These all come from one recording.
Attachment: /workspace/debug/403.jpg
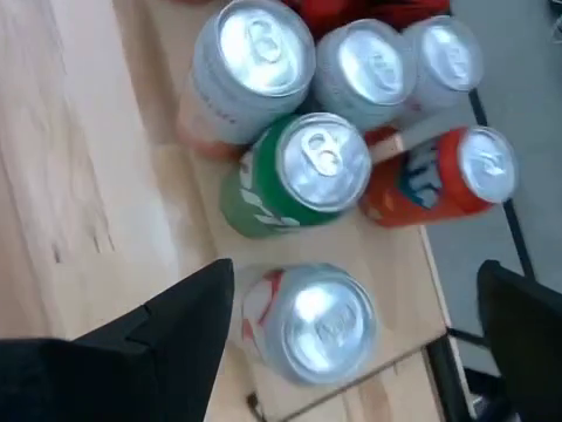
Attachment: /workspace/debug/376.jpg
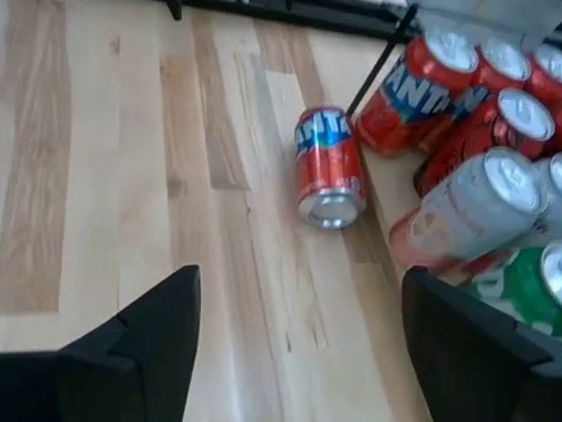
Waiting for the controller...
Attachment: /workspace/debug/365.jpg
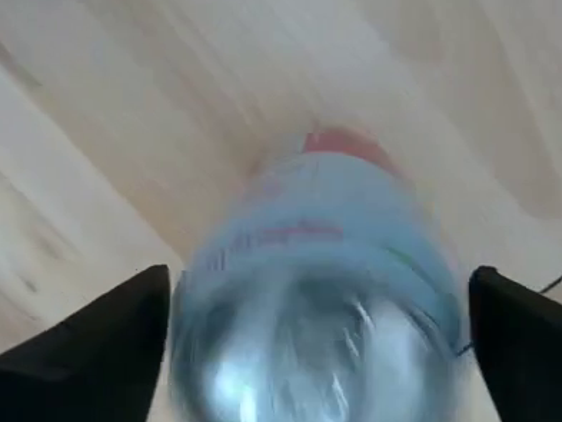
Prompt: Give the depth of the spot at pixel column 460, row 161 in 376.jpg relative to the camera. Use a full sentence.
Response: The spot at pixel column 460, row 161 in 376.jpg lies at roughly 38.3 centimetres from the camera.

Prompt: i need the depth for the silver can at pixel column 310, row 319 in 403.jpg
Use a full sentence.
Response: Seen from the camera, the silver can at pixel column 310, row 319 in 403.jpg lies at a depth of 19.6 centimetres.

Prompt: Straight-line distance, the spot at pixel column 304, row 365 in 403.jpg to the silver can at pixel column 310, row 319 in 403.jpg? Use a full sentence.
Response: distance from the spot at pixel column 304, row 365 in 403.jpg to the silver can at pixel column 310, row 319 in 403.jpg is roughly 2.3 centimetres

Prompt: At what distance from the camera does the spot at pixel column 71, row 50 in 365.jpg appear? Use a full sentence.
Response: The depth of the spot at pixel column 71, row 50 in 365.jpg is 20.8 centimetres.

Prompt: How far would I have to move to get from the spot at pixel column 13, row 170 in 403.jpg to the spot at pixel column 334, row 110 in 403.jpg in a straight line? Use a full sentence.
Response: Between the spot at pixel column 13, row 170 in 403.jpg and the spot at pixel column 334, row 110 in 403.jpg, the distance is 24.4 centimetres.

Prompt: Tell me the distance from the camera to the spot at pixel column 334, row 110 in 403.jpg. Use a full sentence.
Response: The range from the camera to the spot at pixel column 334, row 110 in 403.jpg is 23.7 centimetres.

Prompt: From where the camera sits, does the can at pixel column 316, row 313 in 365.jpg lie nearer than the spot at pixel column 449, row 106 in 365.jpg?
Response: Yes.

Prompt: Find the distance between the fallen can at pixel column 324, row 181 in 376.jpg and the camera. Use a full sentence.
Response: The z-distance from the camera to the fallen can at pixel column 324, row 181 in 376.jpg is 38.7 centimetres.

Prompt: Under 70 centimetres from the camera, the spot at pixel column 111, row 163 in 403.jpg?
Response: Yes.

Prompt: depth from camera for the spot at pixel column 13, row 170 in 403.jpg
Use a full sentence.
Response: The spot at pixel column 13, row 170 in 403.jpg appears at a camera distance of 30.4 centimetres.

